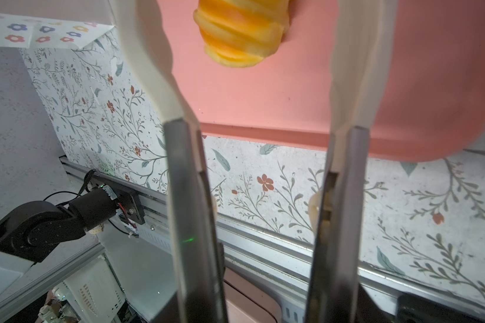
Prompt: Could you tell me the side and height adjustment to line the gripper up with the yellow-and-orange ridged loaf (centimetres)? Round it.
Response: 1 left, 9 up

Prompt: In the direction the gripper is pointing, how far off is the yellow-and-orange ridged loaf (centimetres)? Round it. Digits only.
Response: 7

